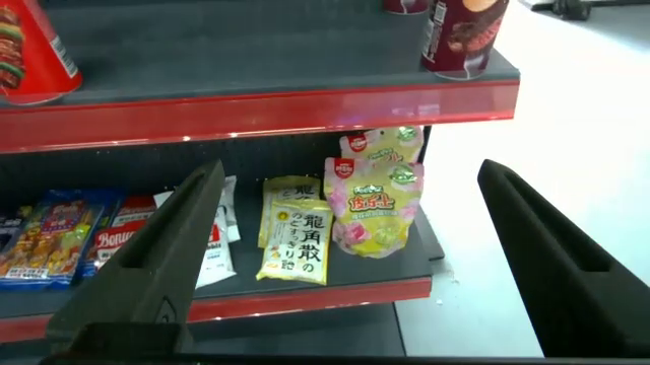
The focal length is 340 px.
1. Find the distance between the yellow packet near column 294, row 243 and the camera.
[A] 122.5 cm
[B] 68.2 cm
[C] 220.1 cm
B
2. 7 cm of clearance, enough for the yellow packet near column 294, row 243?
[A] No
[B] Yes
A
